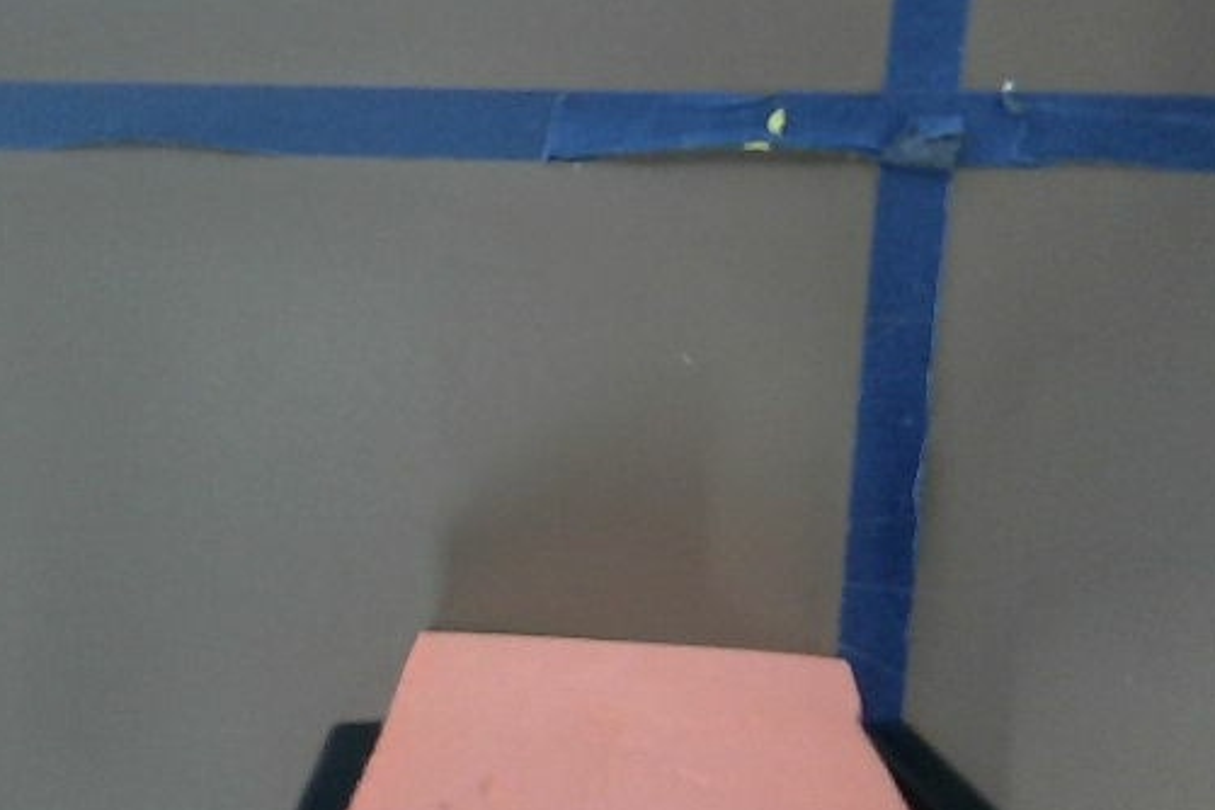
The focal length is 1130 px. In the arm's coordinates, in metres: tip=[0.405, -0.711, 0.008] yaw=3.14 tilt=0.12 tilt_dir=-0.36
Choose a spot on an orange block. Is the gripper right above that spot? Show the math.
Orange block: pixel (571, 791)
Where the gripper would land: (623, 741)
Gap right in the image ≈ -0.004 m
Gap up in the image ≈ 0.013 m (as if seen from straight overhead; perspective puts the point's pixel below the landing spot)
Image right, in the arm's axes = (cos(yaw), sin(yaw)) = (cos(3.14), sin(3.14)) = (-1.000, 0.002)
Image up, in the arm's axes = (-sin(yaw), cos(yaw)) = (-0.002, -1.000)
Move = gap right · image right + gap up · image up = -0.004 · (-1.000, 0.002) + 0.013 · (-0.002, -1.000) = (0.004, -0.013) m
Target = tip + move = (0.405, -0.711) + (0.004, -0.013) = (0.409, -0.724) m
Distance to move = √(0.004² + (-0.013)²) = 0.014 m
Lined up (within 0.02 m)? 0.014 < 0.02, so yes
